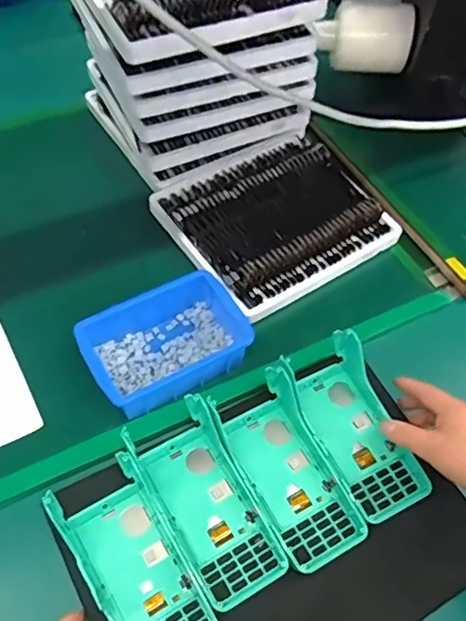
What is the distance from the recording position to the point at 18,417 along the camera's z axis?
480 millimetres

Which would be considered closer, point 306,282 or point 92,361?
point 92,361

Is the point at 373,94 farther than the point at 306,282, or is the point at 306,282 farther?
the point at 373,94

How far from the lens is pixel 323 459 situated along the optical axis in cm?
46.4

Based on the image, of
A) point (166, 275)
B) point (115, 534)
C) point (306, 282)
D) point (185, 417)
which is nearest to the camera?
point (115, 534)

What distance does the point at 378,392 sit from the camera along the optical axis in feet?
1.63

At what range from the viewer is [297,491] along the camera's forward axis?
0.46 m

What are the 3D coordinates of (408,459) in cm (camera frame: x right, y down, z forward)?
(16.6, 14.2, 47.3)

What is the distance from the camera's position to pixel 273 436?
48.6 cm

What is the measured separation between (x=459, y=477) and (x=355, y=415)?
12.2 centimetres

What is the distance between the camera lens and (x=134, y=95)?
0.58 meters

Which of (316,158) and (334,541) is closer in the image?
(334,541)

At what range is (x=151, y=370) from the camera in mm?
506

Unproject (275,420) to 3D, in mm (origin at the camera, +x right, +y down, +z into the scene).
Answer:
(42, 110, 496)

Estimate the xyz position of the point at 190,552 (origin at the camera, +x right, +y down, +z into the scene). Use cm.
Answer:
(-3.7, 20.8, 41.9)

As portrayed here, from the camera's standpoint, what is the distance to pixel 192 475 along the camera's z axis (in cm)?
46.3

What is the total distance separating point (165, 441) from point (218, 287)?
6.27 inches

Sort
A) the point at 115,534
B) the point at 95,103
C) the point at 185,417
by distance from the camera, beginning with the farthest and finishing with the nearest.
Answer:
1. the point at 95,103
2. the point at 185,417
3. the point at 115,534

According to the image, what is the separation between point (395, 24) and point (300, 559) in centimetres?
63.6

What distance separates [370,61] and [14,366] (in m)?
0.58

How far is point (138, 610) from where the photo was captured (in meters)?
0.39

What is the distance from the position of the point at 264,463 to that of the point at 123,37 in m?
0.42

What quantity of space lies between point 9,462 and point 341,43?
0.65m
